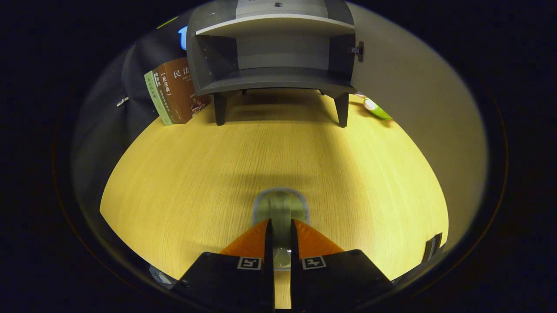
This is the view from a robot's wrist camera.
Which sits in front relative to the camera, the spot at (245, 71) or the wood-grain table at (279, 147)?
wood-grain table at (279, 147)
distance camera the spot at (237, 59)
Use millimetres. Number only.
387
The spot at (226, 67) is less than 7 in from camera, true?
No.
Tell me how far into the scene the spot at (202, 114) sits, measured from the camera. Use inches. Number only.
16
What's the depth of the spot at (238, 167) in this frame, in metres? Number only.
0.26
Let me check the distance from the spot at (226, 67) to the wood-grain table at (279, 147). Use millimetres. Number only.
358
